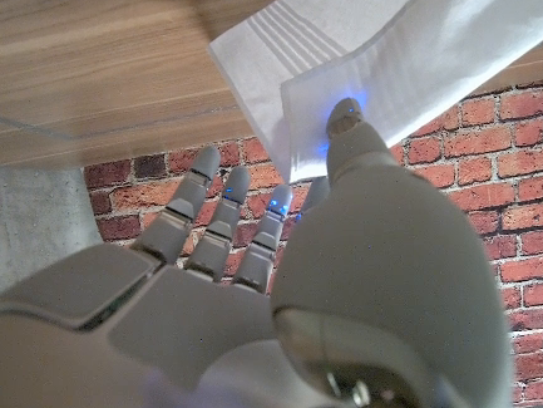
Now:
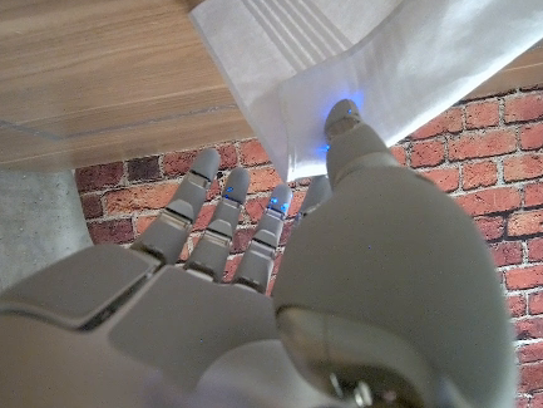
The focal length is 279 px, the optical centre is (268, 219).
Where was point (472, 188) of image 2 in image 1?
[467, 184]
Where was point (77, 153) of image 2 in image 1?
[86, 152]
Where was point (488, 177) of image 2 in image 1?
[483, 173]
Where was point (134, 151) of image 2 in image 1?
[141, 149]
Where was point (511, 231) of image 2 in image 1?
[505, 225]
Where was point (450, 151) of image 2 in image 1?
[446, 148]
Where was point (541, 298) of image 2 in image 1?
[535, 290]
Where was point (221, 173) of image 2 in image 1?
[224, 171]
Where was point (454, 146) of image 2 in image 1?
[450, 143]
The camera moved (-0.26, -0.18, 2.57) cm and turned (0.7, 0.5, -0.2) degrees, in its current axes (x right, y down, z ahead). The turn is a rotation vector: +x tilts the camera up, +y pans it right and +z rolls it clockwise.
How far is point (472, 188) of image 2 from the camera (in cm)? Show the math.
In image 1: (467, 184)
Lens distortion: small
Without the rotation = (467, 184) rotated by (-0.7, -0.5, 0.2) degrees = (463, 188)
Disparity in x = 463 − 472 = -9 px, too small to triangulate
Estimated depth ≈ 73.1 cm
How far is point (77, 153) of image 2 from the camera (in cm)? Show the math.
In image 1: (86, 152)
Lens distortion: small, but non-square pixels can throw off triangulation
Estimated depth ≈ 57.7 cm
